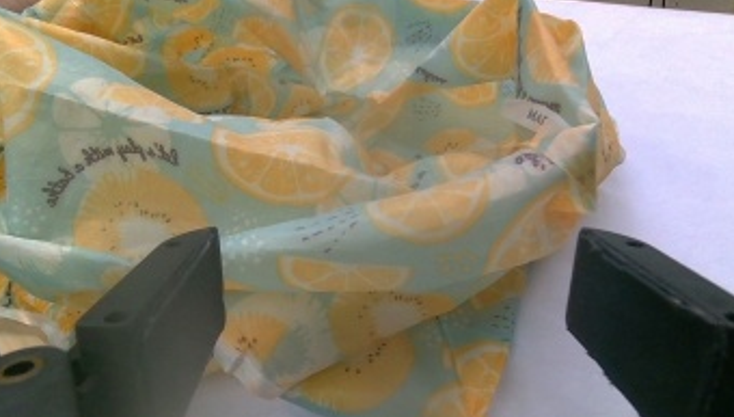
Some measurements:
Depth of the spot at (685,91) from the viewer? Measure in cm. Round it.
Roughly 32 cm.
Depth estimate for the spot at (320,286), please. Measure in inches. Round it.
It's roughly 6 in from the lens.
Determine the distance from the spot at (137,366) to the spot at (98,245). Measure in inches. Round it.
About 5 in, straight-line.
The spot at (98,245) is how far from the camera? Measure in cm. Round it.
Looks like 17 cm.
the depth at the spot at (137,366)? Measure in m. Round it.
About 0.06 m from the camera.
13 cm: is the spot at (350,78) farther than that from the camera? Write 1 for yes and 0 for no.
1
